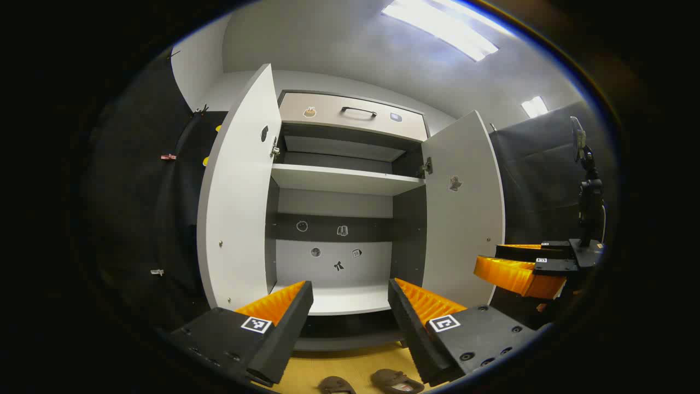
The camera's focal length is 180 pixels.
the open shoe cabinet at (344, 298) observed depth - 51.5 cm
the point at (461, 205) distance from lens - 35.6 cm
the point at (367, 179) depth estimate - 51.8 cm
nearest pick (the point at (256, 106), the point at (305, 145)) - The point at (256, 106)
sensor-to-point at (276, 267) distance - 62.5 cm
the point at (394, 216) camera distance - 72.7 cm
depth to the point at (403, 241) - 62.8 cm
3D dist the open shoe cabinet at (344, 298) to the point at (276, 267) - 30.9 cm
